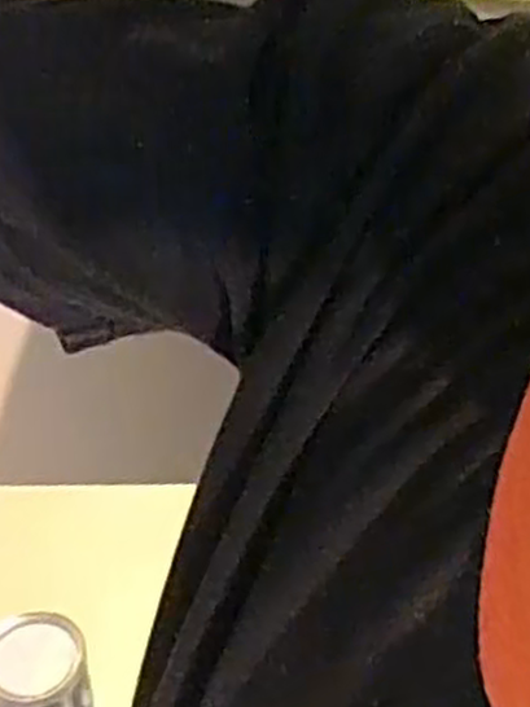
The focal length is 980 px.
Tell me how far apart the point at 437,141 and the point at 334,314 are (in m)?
0.048

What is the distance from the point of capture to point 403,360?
227 millimetres

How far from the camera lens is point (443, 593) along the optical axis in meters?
0.208

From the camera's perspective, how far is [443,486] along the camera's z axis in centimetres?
21.4

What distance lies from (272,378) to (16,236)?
0.234 feet

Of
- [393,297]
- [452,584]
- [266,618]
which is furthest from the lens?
[266,618]

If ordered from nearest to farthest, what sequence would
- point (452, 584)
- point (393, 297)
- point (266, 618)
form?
point (452, 584) < point (393, 297) < point (266, 618)

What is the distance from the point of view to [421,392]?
224mm

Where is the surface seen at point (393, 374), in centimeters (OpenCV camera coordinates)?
(3.1, 0.5, 22.8)

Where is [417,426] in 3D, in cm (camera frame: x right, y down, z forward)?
(3.5, 1.7, 22.2)

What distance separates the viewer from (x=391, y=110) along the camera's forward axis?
0.233 meters

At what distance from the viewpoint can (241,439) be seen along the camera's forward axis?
263 mm

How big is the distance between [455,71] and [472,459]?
9.4cm

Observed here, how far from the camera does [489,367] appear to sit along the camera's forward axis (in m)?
0.216

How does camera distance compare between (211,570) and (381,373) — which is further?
(211,570)

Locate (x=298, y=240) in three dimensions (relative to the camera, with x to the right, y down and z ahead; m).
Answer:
(0.009, -0.027, 0.236)

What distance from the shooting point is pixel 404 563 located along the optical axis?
21.7cm

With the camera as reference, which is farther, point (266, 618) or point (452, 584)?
point (266, 618)

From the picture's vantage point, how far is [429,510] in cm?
21.5

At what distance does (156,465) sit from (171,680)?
20.9 cm

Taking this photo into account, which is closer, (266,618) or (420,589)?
(420,589)

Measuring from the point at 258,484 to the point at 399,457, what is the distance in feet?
0.166
